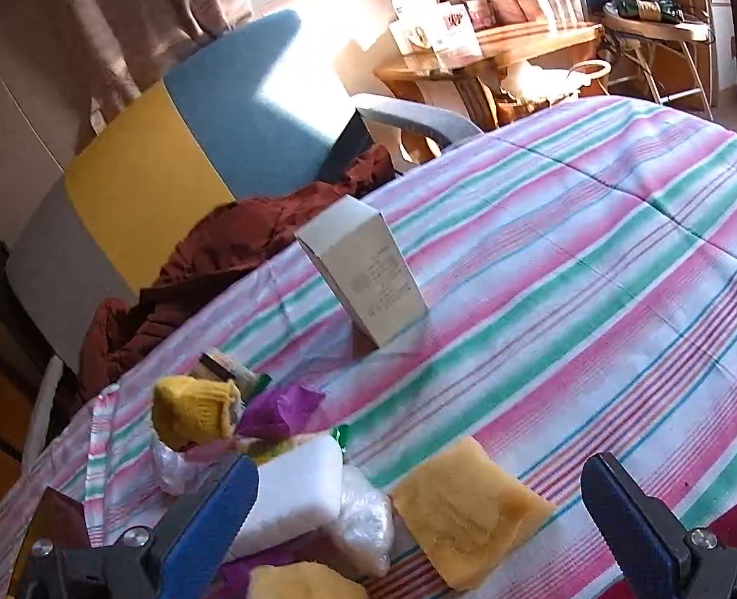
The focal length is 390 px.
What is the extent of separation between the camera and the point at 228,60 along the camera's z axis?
808 millimetres

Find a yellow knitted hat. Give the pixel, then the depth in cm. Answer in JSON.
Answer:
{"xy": [194, 411], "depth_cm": 22.6}

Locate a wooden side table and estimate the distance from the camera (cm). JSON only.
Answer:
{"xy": [503, 56], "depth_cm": 73.4}

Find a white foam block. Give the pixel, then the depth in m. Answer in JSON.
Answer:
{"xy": [295, 495], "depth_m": 0.177}

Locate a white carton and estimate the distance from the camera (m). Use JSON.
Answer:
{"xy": [367, 271], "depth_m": 0.262}

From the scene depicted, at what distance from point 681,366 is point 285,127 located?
3.123 feet

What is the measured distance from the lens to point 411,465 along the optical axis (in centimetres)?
21.9

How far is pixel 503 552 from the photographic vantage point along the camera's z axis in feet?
0.445

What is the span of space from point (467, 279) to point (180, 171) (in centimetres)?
84.7

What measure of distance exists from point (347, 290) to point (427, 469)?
12.8 cm

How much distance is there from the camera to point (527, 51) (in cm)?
74.2

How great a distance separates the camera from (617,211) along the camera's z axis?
28.5 cm

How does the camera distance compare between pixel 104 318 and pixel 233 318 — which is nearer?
pixel 233 318

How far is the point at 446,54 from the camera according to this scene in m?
0.919

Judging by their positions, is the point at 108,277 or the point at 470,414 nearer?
the point at 470,414

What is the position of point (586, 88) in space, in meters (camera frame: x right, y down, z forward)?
(0.582, -0.620, 0.852)

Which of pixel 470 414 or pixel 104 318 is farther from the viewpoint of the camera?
pixel 104 318

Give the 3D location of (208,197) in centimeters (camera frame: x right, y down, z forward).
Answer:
(-41.0, -26.3, 90.6)

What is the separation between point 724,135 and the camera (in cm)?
29.2

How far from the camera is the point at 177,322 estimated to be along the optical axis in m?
0.568

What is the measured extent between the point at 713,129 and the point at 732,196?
168mm
